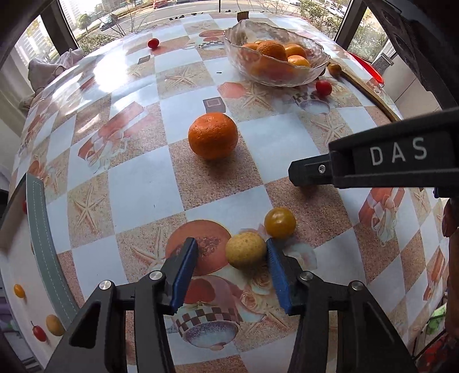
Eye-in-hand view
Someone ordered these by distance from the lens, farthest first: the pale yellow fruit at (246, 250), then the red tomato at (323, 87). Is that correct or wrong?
wrong

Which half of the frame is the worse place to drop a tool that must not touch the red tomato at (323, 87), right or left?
right

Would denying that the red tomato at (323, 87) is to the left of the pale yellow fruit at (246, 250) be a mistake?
no

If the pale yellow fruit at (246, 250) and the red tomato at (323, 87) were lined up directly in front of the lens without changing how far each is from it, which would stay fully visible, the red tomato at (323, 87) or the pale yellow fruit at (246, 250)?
the pale yellow fruit

